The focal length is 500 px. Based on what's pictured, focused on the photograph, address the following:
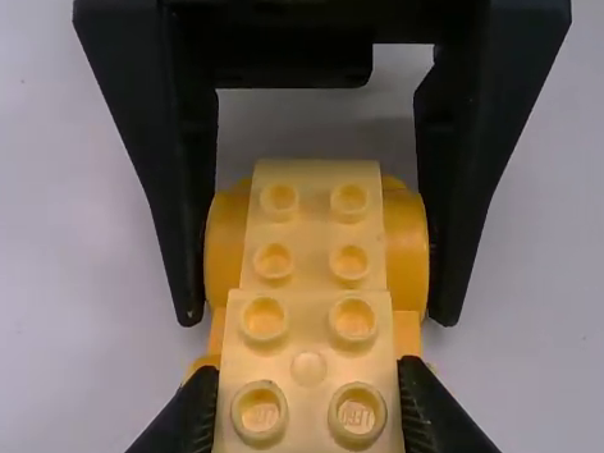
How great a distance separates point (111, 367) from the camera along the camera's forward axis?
5.51 inches

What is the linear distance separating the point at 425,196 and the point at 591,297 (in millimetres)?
57

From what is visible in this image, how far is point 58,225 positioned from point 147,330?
5.2 centimetres

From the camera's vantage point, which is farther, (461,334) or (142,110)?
(461,334)

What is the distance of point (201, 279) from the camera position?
127 mm

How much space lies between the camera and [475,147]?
0.11m

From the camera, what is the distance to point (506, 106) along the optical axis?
107mm

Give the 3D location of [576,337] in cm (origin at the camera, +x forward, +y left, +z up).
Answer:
(13.8, -7.6, -3.1)

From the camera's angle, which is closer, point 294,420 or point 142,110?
point 294,420

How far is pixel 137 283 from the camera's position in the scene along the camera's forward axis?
153 mm

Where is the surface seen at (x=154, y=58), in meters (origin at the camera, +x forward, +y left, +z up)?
(0.103, 0.031, 0.035)

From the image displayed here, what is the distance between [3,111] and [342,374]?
0.586 feet

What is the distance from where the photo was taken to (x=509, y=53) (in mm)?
103

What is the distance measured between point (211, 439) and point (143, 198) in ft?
0.35

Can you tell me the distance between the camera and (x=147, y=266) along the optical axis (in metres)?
0.16

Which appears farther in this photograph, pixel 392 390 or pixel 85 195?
pixel 85 195

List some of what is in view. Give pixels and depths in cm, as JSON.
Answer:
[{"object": "pale yellow studded block", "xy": [309, 339], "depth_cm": 9.4}]

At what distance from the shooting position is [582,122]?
177 mm
